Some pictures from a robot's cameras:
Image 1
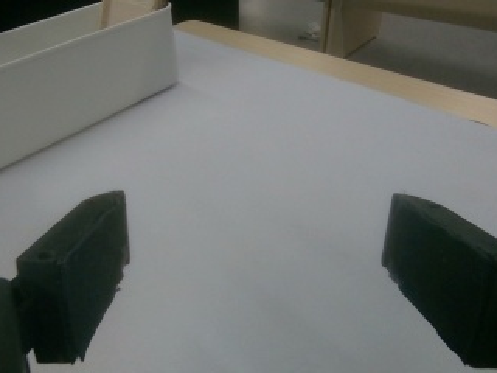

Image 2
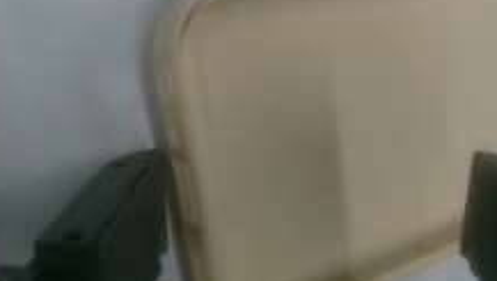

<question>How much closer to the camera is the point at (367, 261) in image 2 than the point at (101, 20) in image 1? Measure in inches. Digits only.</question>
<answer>10.8</answer>
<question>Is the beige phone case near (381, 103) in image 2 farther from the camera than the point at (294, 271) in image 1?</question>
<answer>Nope.</answer>
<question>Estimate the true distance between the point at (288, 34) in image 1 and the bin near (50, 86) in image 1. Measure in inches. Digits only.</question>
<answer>83.7</answer>
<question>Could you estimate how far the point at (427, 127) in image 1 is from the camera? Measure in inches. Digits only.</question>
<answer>13.6</answer>
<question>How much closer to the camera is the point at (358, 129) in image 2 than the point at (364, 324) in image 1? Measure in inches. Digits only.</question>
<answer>3.1</answer>
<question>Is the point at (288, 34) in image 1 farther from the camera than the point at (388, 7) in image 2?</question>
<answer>Yep.</answer>
